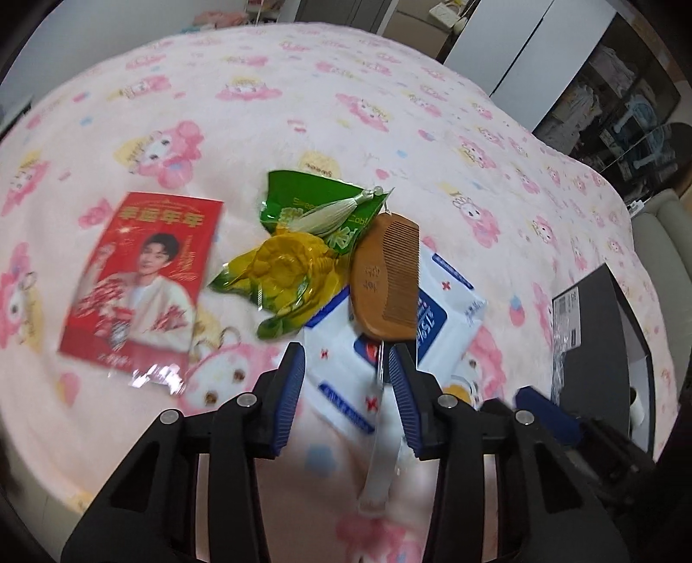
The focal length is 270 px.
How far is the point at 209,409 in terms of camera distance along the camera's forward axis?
0.113m

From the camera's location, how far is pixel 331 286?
17.6 centimetres

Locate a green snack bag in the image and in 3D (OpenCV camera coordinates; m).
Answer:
[318, 201], at (-0.020, -0.062, 0.195)

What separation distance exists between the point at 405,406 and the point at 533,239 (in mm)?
382

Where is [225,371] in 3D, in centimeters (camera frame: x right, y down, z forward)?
(-6.3, 4.7, 12.7)

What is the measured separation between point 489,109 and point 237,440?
38.16 inches

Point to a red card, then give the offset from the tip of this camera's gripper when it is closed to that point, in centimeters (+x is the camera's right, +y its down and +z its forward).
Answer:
[142, 286], offset (-11.9, -3.2, -0.6)

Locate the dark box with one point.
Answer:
[605,338]

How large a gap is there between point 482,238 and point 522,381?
6.42 inches

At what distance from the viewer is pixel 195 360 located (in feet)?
0.398

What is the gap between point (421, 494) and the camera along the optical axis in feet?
0.433

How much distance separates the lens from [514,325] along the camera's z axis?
0.230 metres

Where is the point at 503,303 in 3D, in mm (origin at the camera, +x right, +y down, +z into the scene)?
(163, 21, 237)

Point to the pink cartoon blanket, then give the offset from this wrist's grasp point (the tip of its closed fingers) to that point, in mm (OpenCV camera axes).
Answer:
[302, 108], offset (-51, -246, 141)

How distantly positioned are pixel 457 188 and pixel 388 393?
0.277 meters

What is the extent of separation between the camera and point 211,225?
0.551ft

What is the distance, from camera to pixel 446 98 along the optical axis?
1.793 ft

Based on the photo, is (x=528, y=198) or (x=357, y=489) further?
(x=528, y=198)

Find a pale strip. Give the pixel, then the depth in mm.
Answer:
(378, 436), 142 mm

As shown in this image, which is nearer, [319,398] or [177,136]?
[319,398]

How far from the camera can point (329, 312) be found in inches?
6.66

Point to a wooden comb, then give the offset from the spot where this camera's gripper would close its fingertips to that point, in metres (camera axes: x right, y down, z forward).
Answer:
(384, 276), offset (0.028, -0.039, 0.051)

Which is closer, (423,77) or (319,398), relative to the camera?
(319,398)
